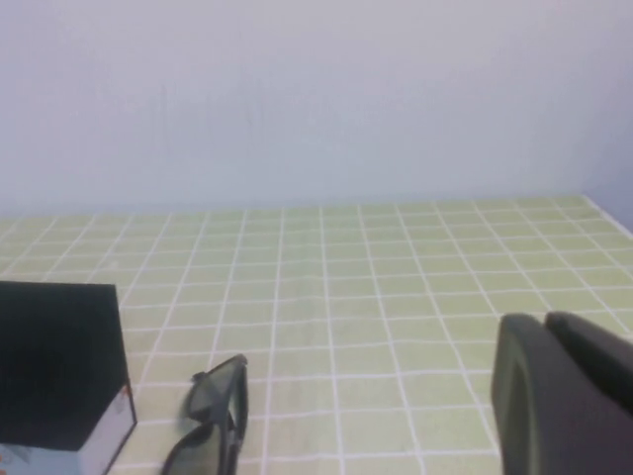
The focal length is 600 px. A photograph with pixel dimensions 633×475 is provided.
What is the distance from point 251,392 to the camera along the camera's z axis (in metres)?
0.442

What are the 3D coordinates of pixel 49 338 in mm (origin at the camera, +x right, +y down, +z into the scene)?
(-163, 54, 372)

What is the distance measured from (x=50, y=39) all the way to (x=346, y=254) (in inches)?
16.07

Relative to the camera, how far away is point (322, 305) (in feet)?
1.820

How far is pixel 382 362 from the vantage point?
469 millimetres

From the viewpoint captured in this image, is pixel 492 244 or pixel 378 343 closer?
pixel 378 343

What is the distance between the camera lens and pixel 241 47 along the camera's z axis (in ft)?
2.230

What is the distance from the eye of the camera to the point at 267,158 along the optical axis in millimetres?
742

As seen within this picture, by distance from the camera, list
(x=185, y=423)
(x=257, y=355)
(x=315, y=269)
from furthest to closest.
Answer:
(x=315, y=269) → (x=257, y=355) → (x=185, y=423)

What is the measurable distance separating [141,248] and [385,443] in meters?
0.410

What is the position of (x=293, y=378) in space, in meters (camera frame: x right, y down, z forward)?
(-0.016, 0.097, 0.456)

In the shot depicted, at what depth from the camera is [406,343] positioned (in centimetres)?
49.0

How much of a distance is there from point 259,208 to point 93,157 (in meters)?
0.211

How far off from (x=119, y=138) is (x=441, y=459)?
0.543 metres

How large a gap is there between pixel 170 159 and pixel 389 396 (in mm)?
443

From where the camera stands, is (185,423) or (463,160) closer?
(185,423)

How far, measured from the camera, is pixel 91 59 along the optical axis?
0.686m

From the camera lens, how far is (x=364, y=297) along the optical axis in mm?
565

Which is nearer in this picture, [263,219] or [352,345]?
[352,345]

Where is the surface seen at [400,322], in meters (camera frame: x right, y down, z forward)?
(0.074, 0.062, 0.522)

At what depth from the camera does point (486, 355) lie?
0.470 m

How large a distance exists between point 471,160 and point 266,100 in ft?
0.864

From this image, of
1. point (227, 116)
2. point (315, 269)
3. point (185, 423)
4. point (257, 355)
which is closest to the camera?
point (185, 423)
